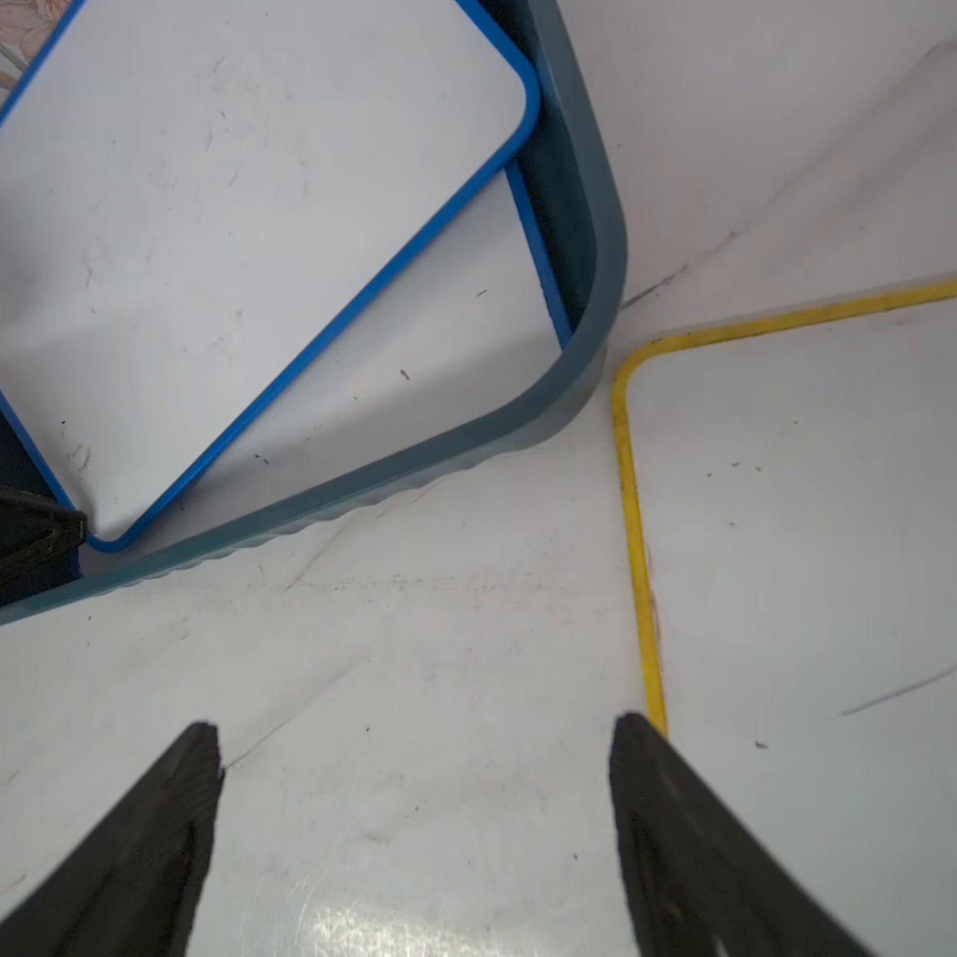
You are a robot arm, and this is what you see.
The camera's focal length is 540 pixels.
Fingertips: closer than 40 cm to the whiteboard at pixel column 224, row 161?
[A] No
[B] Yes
[B] Yes
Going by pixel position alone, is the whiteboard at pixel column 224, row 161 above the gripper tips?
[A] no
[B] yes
[B] yes
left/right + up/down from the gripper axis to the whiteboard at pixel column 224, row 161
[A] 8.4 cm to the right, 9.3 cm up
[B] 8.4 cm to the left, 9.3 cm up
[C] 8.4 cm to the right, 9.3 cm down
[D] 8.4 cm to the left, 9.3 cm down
[B] 8.4 cm to the left, 9.3 cm up
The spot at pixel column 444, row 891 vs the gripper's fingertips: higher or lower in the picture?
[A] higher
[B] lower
[B] lower
